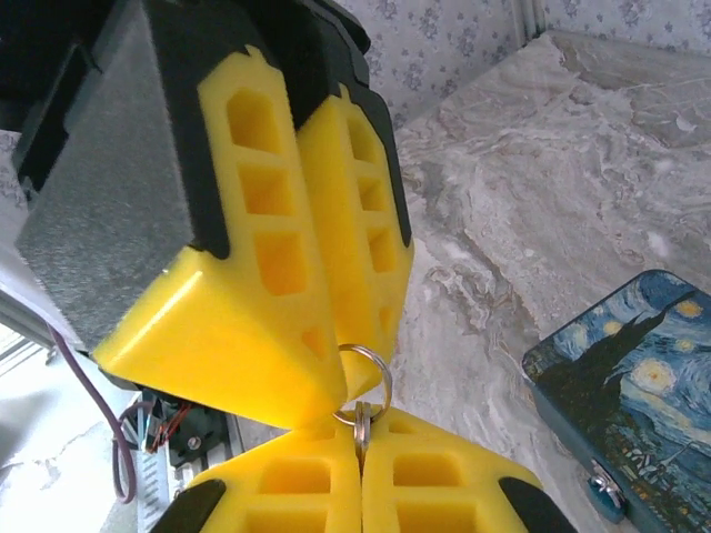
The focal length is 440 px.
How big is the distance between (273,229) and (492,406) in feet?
1.144

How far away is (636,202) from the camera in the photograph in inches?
17.42

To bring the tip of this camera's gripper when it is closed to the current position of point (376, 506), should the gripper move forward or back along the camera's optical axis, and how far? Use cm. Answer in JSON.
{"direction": "back", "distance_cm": 3.6}

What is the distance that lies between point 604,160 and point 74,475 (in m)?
0.734

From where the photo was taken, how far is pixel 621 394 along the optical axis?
26.9cm

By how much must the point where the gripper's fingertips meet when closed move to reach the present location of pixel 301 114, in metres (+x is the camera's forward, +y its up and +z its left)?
(0.016, 0.074, 0.015)

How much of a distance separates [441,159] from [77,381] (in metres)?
0.626

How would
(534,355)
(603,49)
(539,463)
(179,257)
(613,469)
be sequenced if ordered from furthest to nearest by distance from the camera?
(603,49) > (539,463) > (534,355) > (613,469) > (179,257)

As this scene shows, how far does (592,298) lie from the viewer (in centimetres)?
39.6

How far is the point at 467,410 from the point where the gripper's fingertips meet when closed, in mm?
314

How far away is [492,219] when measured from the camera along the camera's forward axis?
0.511 meters

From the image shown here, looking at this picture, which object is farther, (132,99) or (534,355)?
(534,355)

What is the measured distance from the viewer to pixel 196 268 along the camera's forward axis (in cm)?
6.0

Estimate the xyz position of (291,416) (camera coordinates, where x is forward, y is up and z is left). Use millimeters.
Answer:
(82, -28, 12)

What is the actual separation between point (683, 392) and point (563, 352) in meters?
0.070

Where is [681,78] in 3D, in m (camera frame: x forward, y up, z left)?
(0.532, 0.232, -0.401)

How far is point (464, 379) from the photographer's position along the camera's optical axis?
0.399m

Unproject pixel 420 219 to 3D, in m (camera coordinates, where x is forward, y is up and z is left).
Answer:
(0.563, 0.061, -0.081)

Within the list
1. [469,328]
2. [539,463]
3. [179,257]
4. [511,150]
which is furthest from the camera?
[511,150]

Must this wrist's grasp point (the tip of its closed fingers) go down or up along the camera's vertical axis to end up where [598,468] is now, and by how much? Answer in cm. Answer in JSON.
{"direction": "down", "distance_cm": 8.7}

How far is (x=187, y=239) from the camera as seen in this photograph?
0.198 feet

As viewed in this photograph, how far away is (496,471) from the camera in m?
0.065

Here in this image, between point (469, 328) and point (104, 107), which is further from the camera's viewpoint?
point (469, 328)

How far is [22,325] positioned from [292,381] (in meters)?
0.783

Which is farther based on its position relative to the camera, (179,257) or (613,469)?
(613,469)

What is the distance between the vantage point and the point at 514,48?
809 millimetres
